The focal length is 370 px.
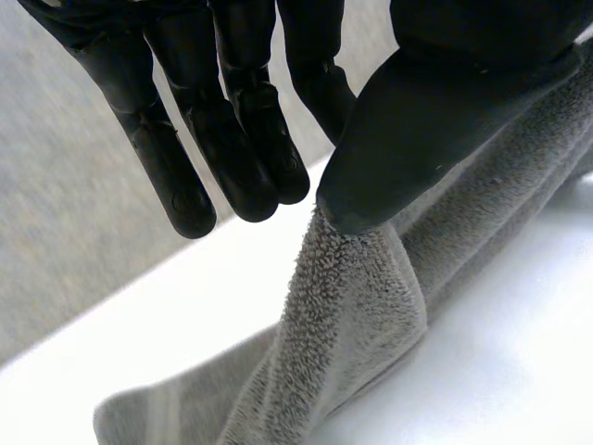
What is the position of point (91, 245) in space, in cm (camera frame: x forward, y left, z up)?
(65.7, 37.5, -3.6)

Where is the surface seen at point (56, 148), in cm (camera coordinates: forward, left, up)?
(59.5, 39.7, 12.7)

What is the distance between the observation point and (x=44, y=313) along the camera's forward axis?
0.644 meters

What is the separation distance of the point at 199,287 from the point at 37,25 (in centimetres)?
47.1

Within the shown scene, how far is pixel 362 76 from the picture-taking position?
882mm

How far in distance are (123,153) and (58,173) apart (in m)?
0.108

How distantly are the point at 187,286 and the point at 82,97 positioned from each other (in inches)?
14.13

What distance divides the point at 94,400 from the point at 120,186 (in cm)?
35.7

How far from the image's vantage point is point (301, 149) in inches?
33.10

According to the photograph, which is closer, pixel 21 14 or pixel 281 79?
pixel 21 14

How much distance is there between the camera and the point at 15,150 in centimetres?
56.7

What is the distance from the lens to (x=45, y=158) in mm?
590

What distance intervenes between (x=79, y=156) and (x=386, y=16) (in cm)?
75.6

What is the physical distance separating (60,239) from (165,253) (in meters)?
0.182

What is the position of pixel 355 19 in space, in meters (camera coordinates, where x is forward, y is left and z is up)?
(0.832, -0.133, 0.476)

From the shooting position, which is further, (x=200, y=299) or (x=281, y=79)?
(x=281, y=79)

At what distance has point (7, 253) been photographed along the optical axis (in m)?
0.594

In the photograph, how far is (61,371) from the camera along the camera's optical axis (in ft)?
1.825

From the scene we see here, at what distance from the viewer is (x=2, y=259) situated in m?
0.592

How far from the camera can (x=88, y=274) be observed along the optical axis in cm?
66.6
